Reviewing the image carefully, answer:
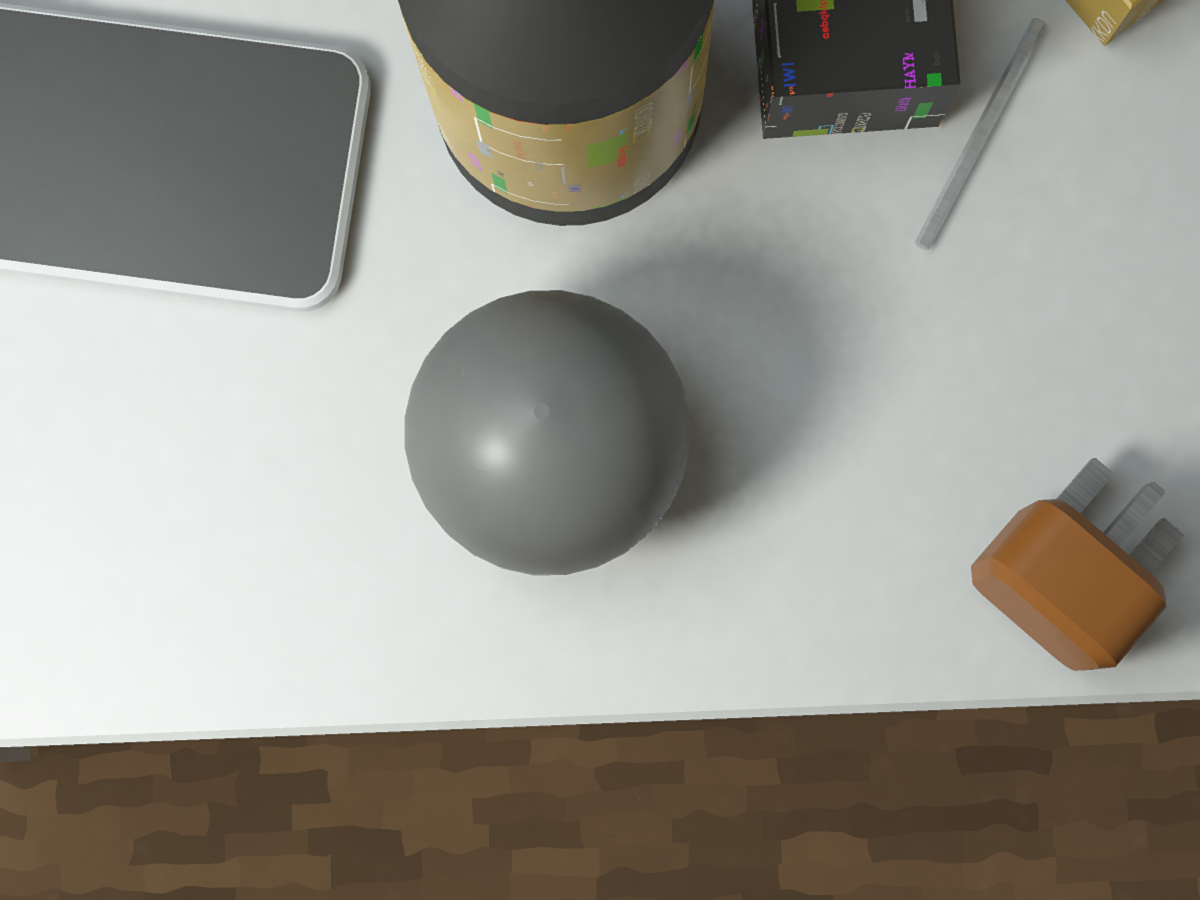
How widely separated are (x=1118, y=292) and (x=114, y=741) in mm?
274

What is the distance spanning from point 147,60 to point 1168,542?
11.02 inches

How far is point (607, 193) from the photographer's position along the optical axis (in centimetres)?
49.2

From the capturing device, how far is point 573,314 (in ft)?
1.504

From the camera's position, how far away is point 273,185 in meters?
0.513

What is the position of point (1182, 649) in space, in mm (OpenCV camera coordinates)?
(143, 49, 502)

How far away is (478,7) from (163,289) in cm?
14.5

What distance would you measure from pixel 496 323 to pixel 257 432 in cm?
8.7

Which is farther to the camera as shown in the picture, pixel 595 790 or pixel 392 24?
pixel 595 790

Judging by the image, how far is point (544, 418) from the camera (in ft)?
1.458

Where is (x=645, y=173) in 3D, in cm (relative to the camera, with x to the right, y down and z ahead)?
(1.1, -6.6, 49.1)

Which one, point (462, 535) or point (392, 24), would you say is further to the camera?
point (392, 24)

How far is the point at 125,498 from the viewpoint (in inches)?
20.12

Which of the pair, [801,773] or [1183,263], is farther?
[801,773]

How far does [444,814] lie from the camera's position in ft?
4.444

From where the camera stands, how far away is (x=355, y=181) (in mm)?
518

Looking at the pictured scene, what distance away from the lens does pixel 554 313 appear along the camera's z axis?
1.501 ft
